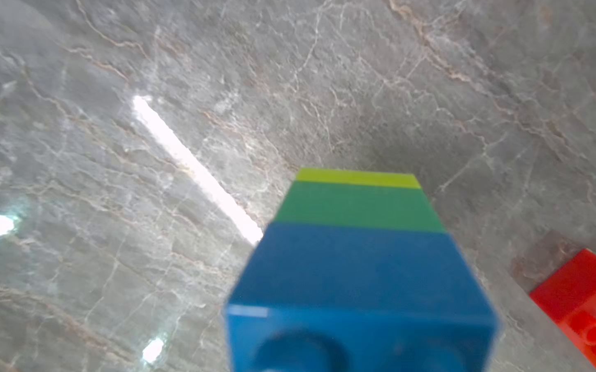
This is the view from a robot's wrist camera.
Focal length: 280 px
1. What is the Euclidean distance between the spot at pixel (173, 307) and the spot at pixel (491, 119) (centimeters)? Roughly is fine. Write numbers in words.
Fifteen centimetres.
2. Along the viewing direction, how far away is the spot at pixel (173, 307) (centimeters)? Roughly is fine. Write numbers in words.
Thirteen centimetres.
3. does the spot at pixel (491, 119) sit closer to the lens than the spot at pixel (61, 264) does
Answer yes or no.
Yes.
